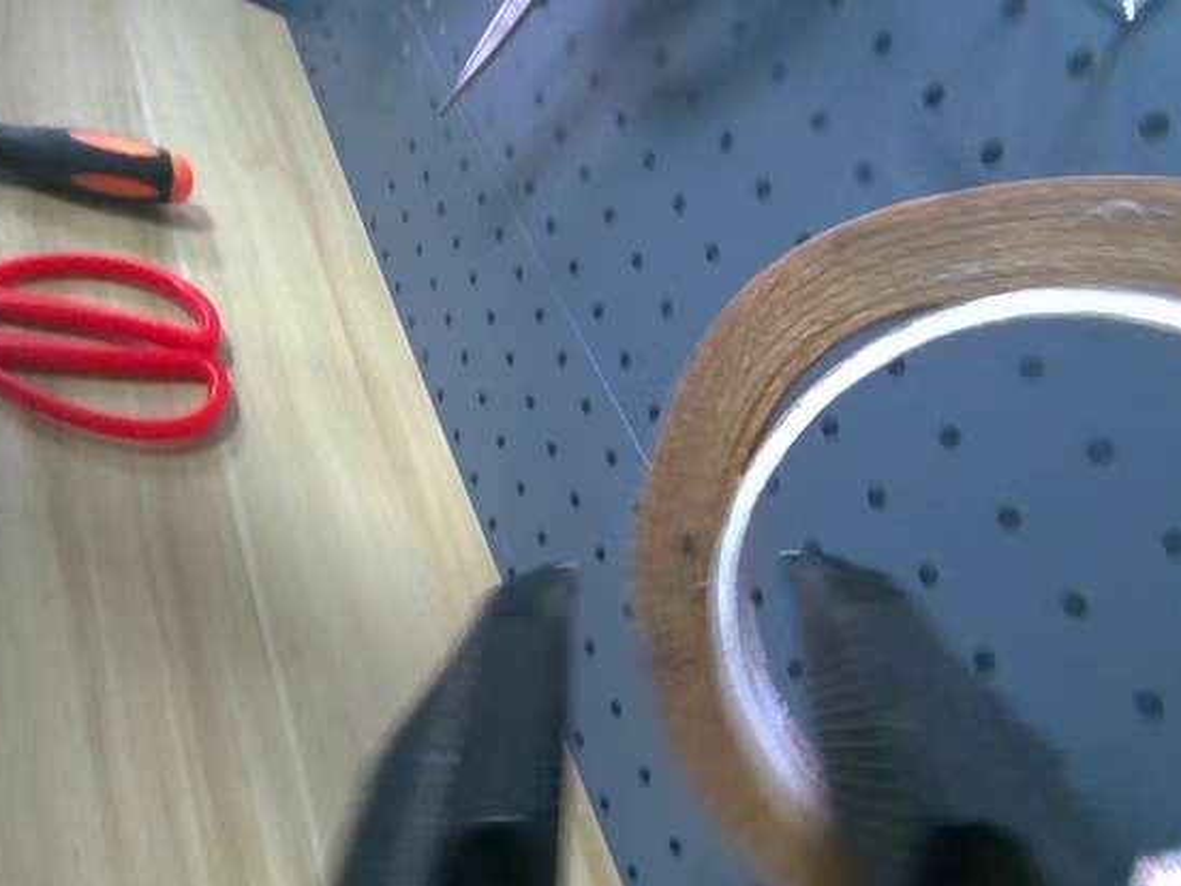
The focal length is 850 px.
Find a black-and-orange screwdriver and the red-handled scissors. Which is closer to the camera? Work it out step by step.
Black-and-orange screwdriver: at (63, 155), depth ≈ 31.6 cm
Red-handled scissors: at (84, 343), depth ≈ 28.4 cm
Compare the depths: 28.4 < 31.6
Closer to the camera: red-handled scissors
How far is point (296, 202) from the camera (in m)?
0.416
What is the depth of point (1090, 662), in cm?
19.9
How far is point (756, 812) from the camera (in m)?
0.099
